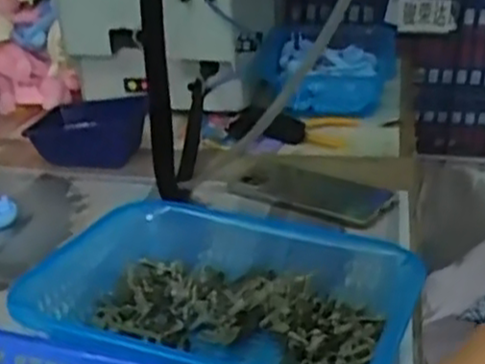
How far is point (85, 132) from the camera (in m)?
0.84
